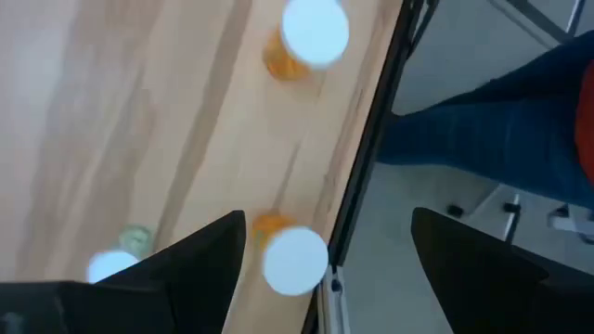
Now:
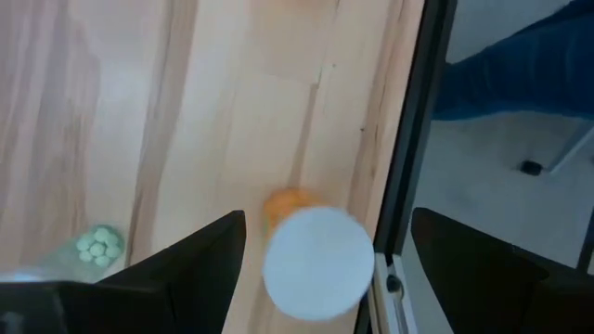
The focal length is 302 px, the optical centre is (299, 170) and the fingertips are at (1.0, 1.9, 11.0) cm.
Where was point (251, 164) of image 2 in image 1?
[249, 193]
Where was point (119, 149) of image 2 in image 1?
[159, 175]
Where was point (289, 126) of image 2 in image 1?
[277, 170]
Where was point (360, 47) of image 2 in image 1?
[329, 125]
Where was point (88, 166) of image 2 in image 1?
[136, 184]
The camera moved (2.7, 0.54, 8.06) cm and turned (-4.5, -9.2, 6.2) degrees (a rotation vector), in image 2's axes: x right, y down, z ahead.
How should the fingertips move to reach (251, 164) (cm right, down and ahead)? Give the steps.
In image 1: (249, 193)
Lens distortion: small
Corrected for the turn = (249, 193) rotated by (4.5, 9.2, -6.2) degrees = (299, 172)
Shift in x = 299 - 251 = 48 px
Pixels from centre = 299 - 299 = 0 px
Depth = (focal length · move right - pixels from centre · move ahead) / shift = (302 · 2.7 - 0 · 8.06) / 48 = (815.4 - 0) / 48 = 815.4 / 48 = 17.0 cm
Right of the camera = (x - centre x) · depth / focal length = (251 - 299) · 17.0 / 302 = -2.7 cm
Down from the camera = (y - centre y) · depth / focal length = (164 - 170) · 17.0 / 302 = -0.3 cm
Offset = (right, down, depth) - fingertips = (-2.7, -0.3, 17.0) - (1.0, 1.9, 11.0) = (-3.7, -2.2, 6.0) cm
Would closing now pinch that exact spot? no
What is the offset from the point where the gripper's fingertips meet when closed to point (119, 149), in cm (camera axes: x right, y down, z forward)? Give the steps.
In image 1: (159, 175)
Lens distortion: small
Corrected for the turn = (159, 175) rotated by (4.5, 9.2, -6.2) degrees = (214, 163)
Shift in x = 214 - 119 = 95 px
Pixels from centre = 214 - 299 = -85 px
Depth = (focal length · move right - pixels from centre · move ahead) / shift = (302 · 2.7 - (-85) · 8.06) / 95 = (815.4 - (-685.1)) / 95 = 1500.5 / 95 = 15.8 cm
Right of the camera ≈ -9.6 cm
Down from the camera ≈ -1.1 cm
Offset = (right, down, depth) - fingertips = (-9.6, -1.1, 15.8) - (1.0, 1.9, 11.0) = (-10.6, -3.0, 4.8) cm
Would closing now pinch that exact spot? no
